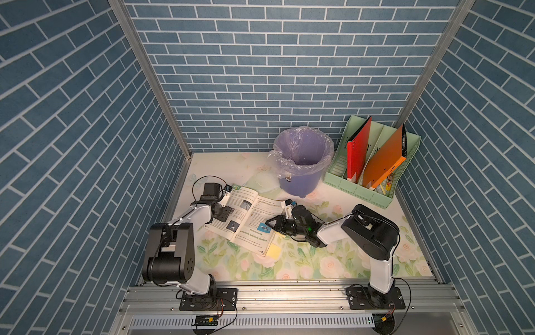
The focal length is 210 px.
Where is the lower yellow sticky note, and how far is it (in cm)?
(274, 251), 86.5 cm
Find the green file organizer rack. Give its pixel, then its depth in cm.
(377, 135), 102.8 cm
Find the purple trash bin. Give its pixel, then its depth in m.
(301, 154), 1.045 m
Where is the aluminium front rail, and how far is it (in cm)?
(292, 308), 74.1 cm
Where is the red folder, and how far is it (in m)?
(357, 145), 0.884 m
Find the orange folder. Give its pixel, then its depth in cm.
(393, 152), 80.1 cm
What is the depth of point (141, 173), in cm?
84.6
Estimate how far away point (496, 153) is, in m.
0.619
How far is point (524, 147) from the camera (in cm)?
55.7
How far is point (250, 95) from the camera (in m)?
0.979
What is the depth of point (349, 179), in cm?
100.2
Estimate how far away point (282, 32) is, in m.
0.779
